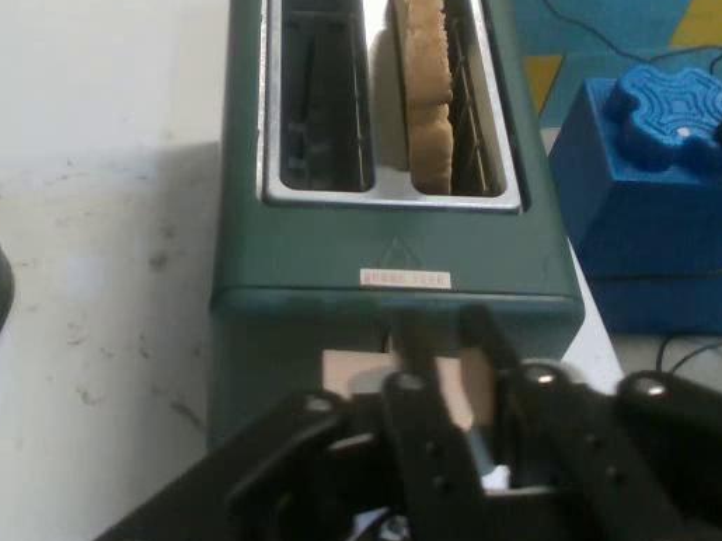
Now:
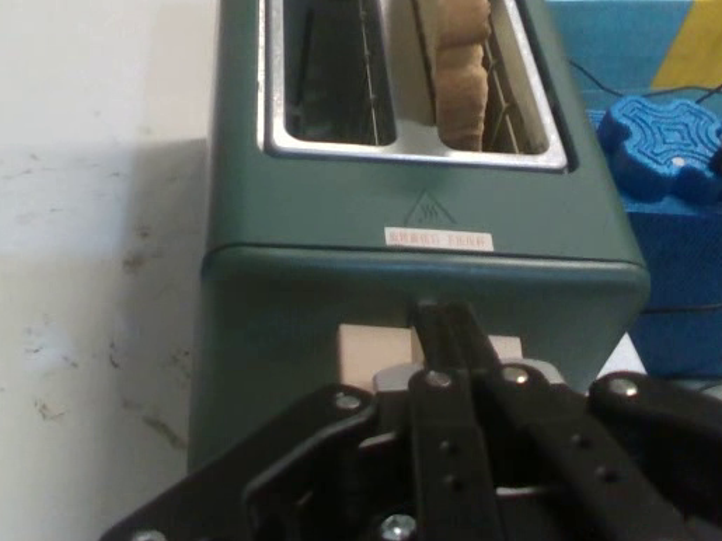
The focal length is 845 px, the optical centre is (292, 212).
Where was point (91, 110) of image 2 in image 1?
[119, 115]
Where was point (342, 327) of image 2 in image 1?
[325, 352]
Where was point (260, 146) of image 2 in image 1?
[258, 194]
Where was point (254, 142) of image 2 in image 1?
[253, 189]
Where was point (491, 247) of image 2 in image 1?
[449, 284]
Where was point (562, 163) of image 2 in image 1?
[517, 204]
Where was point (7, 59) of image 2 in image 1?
[41, 68]
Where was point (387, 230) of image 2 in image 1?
[362, 271]
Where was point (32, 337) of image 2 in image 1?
[73, 330]
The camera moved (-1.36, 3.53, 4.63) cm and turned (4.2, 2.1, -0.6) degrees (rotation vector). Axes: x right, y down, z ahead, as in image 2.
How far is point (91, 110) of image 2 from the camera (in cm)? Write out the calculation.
Match in image 1: (119, 115)
Lens distortion: small
With the camera's turn undone = (119, 115) rotated by (-4.2, -2.1, 0.6) degrees = (88, 175)
Shift in y = 175 − 110 = 65 px
Pixels from centre = 175 − 212 = -37 px
Depth = (focal length × move down − pixels from centre × move ahead) / shift = (845 × 3.53 − (-37) × 4.63) / 65 = (2982.85 − (-171.31)) / 65 = 3154.16 / 65 = 48.5 cm
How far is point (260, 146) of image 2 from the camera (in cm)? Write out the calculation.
Match in image 1: (258, 194)
Lens distortion: small
With the camera's turn undone = (258, 194) rotated by (-4.2, -2.1, 0.6) degrees = (227, 255)
Shift in y = 255 − 146 = 109 px
Pixels from centre = 255 − 212 = 43 px
Depth = (focal length × move down − pixels from centre × move ahead) / shift = (845 × 3.53 − 43 × 4.63) / 109 = (2982.85 − 199.09) / 109 = 2783.76 / 109 = 25.5 cm
